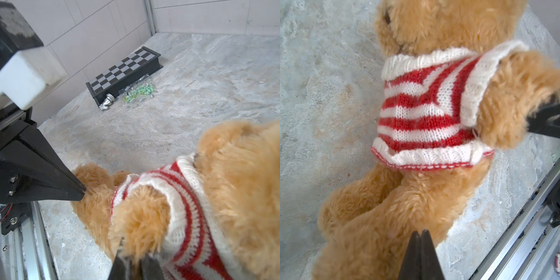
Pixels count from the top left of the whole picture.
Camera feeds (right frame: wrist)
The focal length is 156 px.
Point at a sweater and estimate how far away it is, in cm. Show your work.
Position in the image: (422, 109)
Edge pixels: (445, 49), (456, 167)
Apparent size = √((456 − 445)² + (167 − 49)²) = 119 px
True size ≈ 7.4 cm
Depth = focal length × true size ÷ apparent size = 156 × 7.4 ÷ 119 = 9.7 cm
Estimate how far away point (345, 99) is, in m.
0.238
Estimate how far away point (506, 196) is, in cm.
27.8
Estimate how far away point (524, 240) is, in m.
0.266
